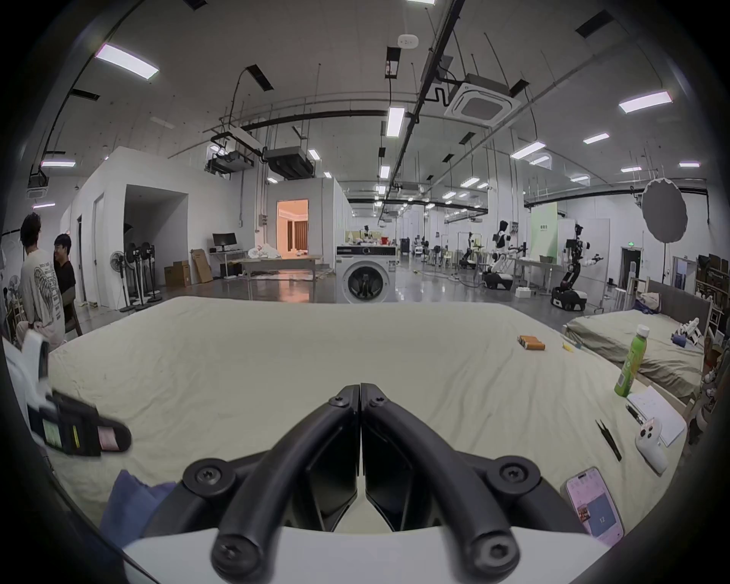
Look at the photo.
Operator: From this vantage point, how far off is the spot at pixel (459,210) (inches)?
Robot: 284.1 in
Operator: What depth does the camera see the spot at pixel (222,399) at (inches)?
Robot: 13.3 in
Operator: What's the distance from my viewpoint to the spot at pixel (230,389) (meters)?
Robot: 0.373 m
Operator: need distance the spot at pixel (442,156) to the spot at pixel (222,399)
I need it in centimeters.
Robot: 948.1 cm
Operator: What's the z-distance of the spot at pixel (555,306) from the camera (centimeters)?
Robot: 290.8 cm
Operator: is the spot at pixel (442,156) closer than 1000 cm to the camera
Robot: yep
